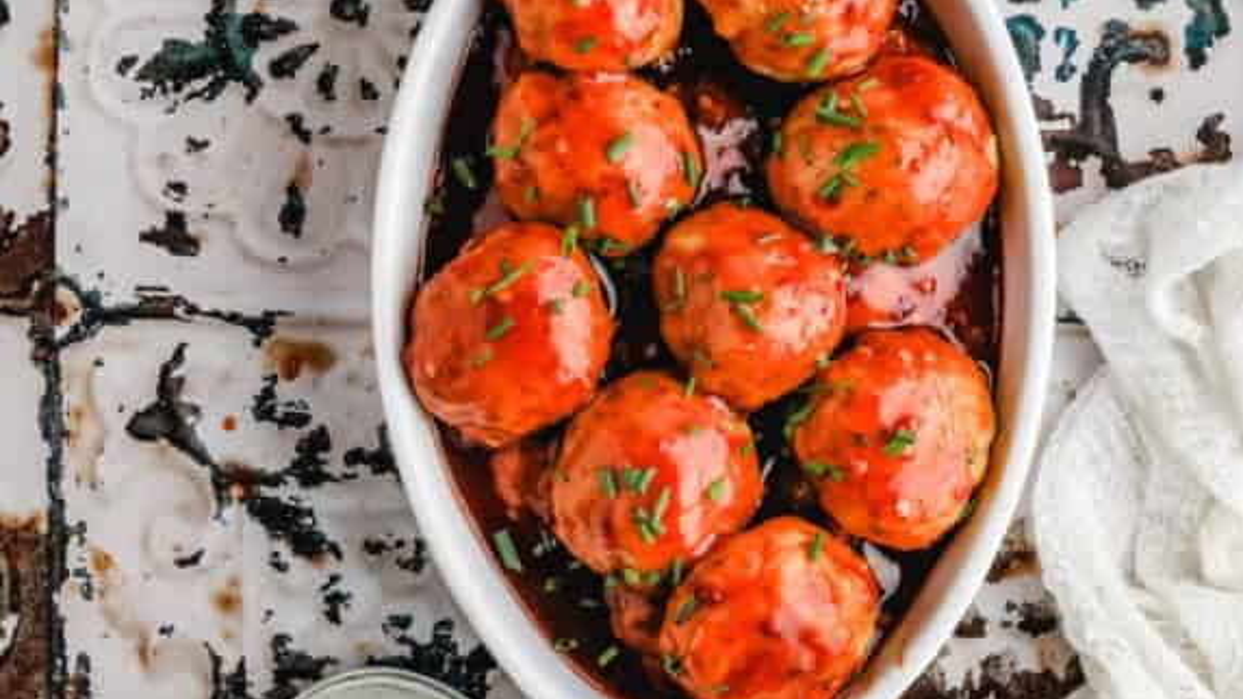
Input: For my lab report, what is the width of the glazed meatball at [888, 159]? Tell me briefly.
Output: roughly 5.0 cm
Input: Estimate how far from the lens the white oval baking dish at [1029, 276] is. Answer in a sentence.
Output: The camera is 80.8 cm from the white oval baking dish at [1029, 276].
